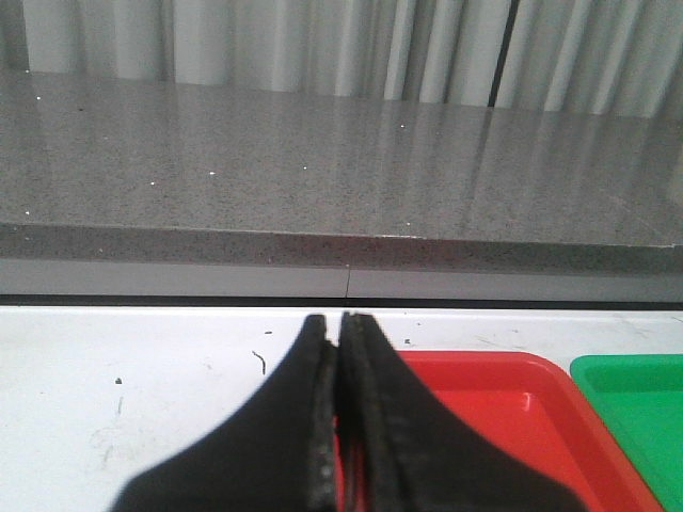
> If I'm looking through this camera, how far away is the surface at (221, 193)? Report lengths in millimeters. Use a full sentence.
The surface at (221, 193) lies at roughly 613mm from the camera.
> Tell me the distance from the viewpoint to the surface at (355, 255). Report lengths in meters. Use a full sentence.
In camera coordinates, the surface at (355, 255) has a depth of 0.566m.
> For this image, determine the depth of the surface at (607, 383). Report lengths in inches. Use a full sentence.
The estimated depth of the surface at (607, 383) from the camera is 19.9in.
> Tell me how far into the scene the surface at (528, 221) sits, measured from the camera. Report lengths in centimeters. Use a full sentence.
The range from the camera to the surface at (528, 221) is 63.1cm.
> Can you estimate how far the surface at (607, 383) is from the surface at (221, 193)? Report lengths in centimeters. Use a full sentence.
The distance of the surface at (221, 193) from the surface at (607, 383) is about 45.2cm.
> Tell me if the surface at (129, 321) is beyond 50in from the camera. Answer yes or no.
no
